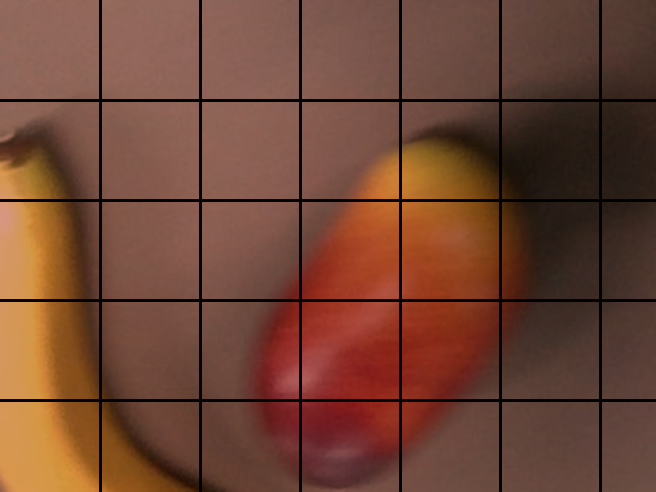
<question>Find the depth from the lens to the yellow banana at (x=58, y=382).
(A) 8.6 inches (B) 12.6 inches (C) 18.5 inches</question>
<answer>B</answer>
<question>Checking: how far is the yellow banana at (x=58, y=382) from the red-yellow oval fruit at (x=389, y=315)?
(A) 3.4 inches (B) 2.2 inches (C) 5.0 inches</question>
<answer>C</answer>
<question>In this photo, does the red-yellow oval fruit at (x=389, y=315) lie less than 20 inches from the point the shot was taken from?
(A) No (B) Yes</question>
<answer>B</answer>
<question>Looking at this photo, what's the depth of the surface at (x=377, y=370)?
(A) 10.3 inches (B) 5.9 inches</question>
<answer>A</answer>
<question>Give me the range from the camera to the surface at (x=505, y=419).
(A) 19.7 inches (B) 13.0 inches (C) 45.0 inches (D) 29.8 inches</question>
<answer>B</answer>
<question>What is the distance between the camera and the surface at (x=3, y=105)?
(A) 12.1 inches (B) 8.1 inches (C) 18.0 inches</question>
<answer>A</answer>
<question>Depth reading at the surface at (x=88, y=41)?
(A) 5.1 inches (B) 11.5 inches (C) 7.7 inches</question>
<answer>B</answer>
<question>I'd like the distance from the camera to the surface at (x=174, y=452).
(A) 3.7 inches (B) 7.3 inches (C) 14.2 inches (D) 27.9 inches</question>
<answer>C</answer>
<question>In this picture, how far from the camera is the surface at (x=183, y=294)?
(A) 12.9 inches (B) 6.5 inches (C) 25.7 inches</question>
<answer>A</answer>
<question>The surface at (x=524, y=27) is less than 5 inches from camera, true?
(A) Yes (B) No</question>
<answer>B</answer>
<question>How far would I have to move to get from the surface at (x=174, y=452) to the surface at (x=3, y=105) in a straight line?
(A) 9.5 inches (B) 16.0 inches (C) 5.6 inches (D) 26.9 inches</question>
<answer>C</answer>
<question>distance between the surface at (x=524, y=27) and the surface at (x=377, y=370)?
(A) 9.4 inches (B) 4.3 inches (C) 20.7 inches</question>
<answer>B</answer>
